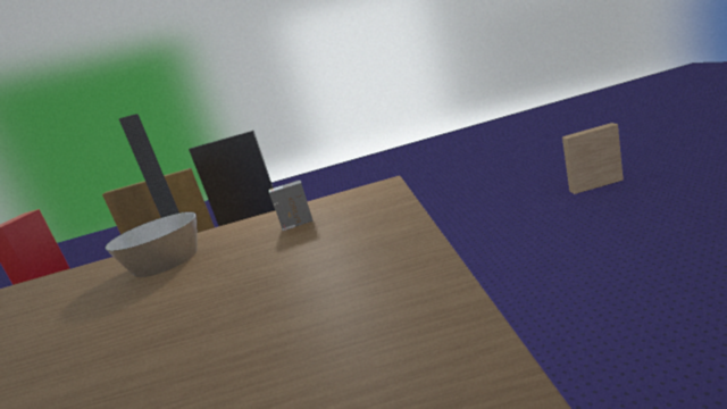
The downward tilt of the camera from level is 17 degrees.
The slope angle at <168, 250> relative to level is 71 degrees.
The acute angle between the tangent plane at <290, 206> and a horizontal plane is 90 degrees.
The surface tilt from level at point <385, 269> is 0 degrees.
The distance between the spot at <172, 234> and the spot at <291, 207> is 22.7 centimeters.
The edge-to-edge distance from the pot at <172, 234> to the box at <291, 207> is 15.9 centimeters.
